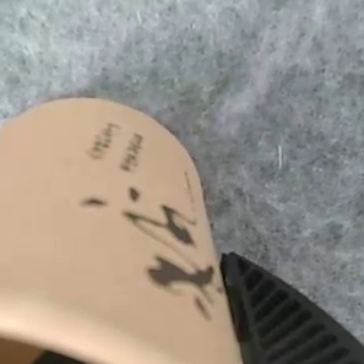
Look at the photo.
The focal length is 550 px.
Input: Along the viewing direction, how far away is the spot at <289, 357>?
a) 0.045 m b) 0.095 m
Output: b
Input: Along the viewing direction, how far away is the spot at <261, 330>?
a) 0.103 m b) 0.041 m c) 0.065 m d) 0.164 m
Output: a
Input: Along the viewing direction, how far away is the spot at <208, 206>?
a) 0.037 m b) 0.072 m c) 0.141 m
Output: c
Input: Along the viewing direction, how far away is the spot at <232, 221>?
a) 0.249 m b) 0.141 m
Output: b
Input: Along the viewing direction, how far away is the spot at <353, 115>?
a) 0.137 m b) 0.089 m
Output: a
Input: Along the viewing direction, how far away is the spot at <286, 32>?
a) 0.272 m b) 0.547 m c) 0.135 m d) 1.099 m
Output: c
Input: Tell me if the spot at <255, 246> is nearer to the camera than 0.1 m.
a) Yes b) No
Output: b
